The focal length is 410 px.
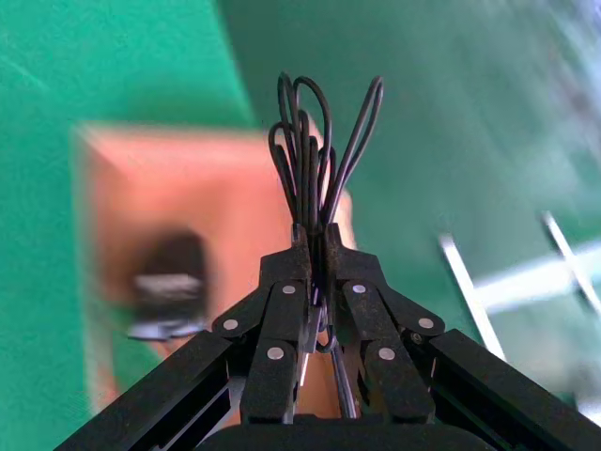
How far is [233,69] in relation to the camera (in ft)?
1.434

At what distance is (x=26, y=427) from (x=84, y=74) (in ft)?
0.893

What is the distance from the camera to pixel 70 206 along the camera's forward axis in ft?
0.962

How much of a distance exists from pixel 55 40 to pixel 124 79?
0.060 metres

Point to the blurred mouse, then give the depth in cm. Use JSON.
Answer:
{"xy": [168, 283], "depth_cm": 30.7}

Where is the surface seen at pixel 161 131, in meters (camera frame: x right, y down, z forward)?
(-0.123, -0.084, 0.361)

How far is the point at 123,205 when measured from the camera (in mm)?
313

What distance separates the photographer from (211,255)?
0.335 m

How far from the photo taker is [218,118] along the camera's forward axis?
0.400 m

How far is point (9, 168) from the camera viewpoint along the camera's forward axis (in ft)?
0.926

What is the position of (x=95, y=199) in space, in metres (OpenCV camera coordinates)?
(-0.155, -0.020, 0.304)

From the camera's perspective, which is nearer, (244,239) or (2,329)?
(2,329)

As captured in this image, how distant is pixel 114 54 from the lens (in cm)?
36.6

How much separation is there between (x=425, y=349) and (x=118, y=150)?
301 mm

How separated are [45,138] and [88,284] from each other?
0.392 feet

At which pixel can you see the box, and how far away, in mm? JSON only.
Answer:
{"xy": [170, 169], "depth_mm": 347}

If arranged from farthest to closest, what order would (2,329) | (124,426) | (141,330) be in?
(141,330), (2,329), (124,426)

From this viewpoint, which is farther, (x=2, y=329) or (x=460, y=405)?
(x=2, y=329)

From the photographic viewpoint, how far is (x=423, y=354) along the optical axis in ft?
0.317
